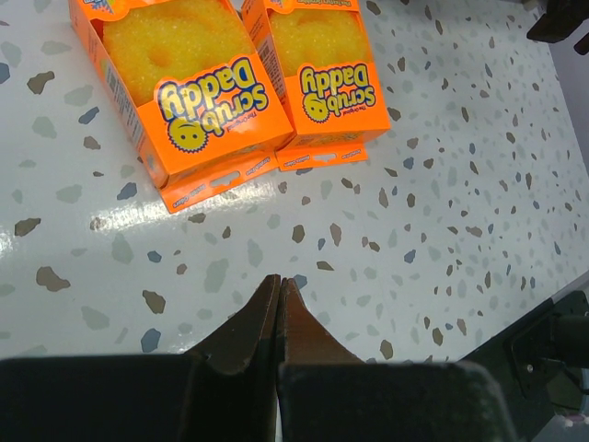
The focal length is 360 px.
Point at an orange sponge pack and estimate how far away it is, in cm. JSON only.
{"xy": [180, 69], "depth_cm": 23.8}
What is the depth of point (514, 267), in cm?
45.8
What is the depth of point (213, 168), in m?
0.279
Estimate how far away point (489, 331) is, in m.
0.413
